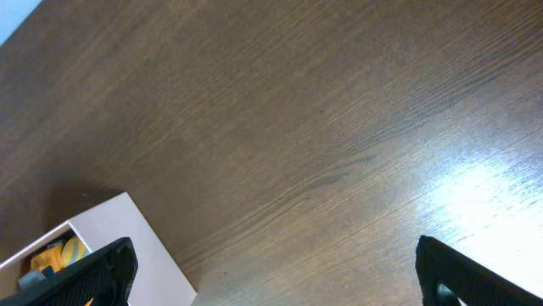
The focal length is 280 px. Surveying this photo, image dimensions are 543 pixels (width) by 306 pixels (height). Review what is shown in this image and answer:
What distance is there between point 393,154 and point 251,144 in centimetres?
17.8

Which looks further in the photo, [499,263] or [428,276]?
[499,263]

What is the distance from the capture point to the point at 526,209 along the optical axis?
12.90 inches

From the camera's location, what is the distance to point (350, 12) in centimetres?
31.8

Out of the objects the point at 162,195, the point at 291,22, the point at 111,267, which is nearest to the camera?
the point at 111,267

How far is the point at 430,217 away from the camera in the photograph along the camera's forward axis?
1.131 feet

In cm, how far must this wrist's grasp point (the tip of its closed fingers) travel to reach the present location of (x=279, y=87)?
27.5

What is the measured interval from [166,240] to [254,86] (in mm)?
258

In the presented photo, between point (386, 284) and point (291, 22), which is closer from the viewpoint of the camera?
point (291, 22)

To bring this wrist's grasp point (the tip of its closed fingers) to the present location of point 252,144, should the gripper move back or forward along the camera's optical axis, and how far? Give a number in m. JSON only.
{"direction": "forward", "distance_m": 0.266}

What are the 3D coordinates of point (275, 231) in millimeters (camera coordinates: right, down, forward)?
(9, 109, 377)

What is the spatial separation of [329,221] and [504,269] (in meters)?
0.224

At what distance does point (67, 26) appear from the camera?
37.0cm

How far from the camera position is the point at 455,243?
1.136ft

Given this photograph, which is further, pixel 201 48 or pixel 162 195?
pixel 162 195

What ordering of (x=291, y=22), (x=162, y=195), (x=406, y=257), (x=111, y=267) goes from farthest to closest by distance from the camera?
1. (x=162, y=195)
2. (x=406, y=257)
3. (x=291, y=22)
4. (x=111, y=267)

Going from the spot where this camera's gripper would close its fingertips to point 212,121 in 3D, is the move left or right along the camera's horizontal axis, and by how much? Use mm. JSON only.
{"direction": "left", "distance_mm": 74}

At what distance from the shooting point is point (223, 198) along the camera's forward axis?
38.0 cm

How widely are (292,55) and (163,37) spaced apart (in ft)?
0.553

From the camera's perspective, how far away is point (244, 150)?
364 millimetres

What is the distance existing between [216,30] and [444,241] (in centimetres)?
39.3

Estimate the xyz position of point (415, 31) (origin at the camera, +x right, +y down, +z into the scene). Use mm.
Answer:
(167, -137, 312)

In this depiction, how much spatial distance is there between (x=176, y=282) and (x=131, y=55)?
0.318 m

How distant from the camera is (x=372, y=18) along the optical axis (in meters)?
0.315

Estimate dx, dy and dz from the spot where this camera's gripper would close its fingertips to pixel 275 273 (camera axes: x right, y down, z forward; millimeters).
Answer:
(9, 137, 294)

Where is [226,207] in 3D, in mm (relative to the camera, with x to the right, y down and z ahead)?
(-58, 77, 381)

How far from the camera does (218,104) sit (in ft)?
1.175
